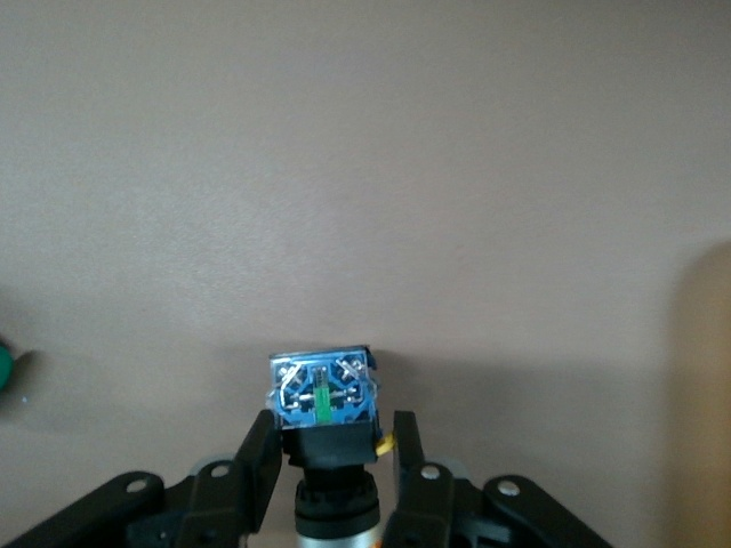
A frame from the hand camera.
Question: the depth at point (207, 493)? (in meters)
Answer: 0.108 meters.

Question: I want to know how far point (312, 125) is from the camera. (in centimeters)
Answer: 20.1 centimeters.

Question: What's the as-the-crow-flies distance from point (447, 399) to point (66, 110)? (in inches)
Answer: 8.5 inches.

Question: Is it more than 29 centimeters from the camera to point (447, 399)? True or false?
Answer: False.

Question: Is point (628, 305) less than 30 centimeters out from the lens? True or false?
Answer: True.

